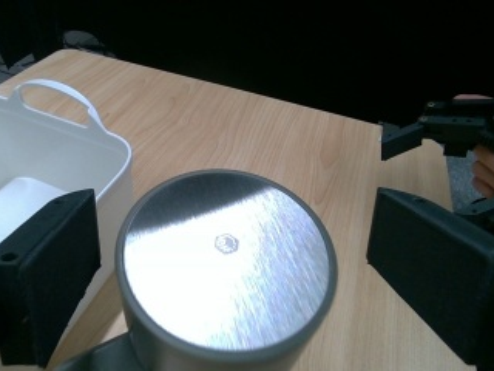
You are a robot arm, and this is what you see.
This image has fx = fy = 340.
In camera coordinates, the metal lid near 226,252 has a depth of 3.3 inches.
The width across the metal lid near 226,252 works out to 2.1 inches.
